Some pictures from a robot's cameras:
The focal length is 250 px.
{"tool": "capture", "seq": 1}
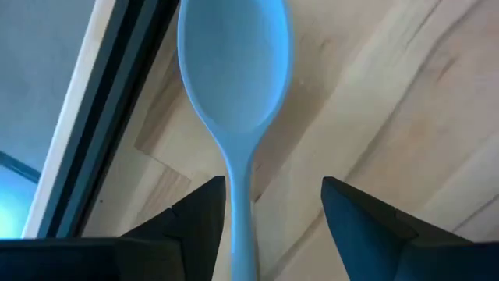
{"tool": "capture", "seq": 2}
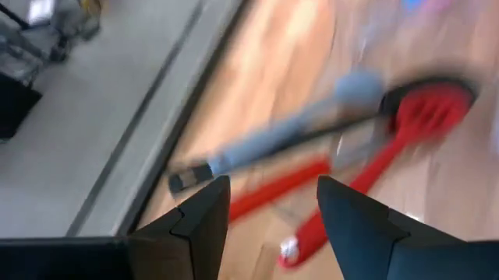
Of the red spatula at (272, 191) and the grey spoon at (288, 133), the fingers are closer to the red spatula.
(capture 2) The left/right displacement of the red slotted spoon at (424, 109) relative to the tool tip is one hundred eighty millimetres right.
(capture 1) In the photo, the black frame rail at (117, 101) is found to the left of the gripper.
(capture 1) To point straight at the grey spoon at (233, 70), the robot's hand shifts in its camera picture up.
